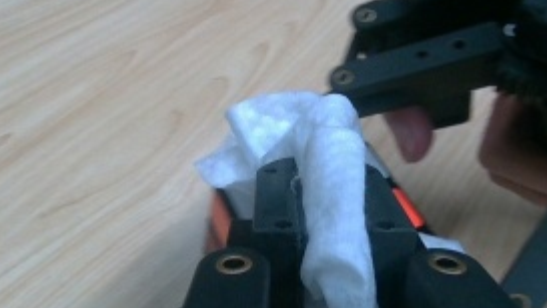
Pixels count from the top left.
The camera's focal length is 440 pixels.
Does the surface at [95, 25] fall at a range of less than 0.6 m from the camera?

yes

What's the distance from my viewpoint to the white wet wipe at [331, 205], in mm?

In camera coordinates, the white wet wipe at [331, 205] has a depth of 74 mm.

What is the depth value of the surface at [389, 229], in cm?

From where the picture was taken, the surface at [389, 229] is about 7.6 cm away.

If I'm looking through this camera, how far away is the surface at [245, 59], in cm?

The camera sees the surface at [245, 59] at a depth of 30.8 cm.

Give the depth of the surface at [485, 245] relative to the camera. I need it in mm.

The surface at [485, 245] has a depth from the camera of 225 mm.

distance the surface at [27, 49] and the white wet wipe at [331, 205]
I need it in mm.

As the crow flies, the surface at [27, 49] to the white wet wipe at [331, 205] is 291 mm.

